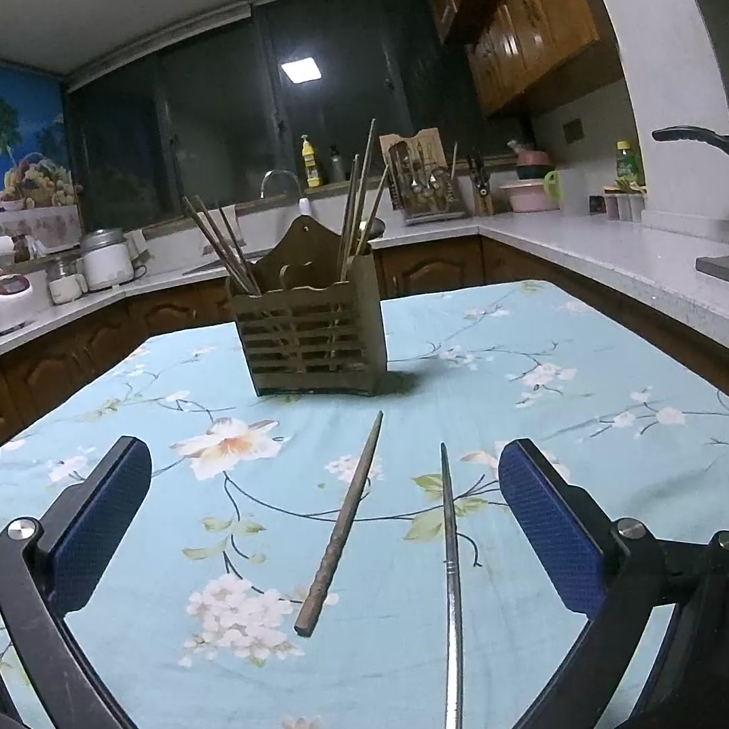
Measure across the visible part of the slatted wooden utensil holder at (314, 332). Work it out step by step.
Physical span ≈ 18.9 cm
Opposite edges: (294, 221), (316, 391)
Span in pixels = √((316 - 294)² + (391 - 221)²) = 171 px
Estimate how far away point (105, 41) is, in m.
1.853
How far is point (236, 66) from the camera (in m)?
2.005
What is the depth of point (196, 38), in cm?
198.0
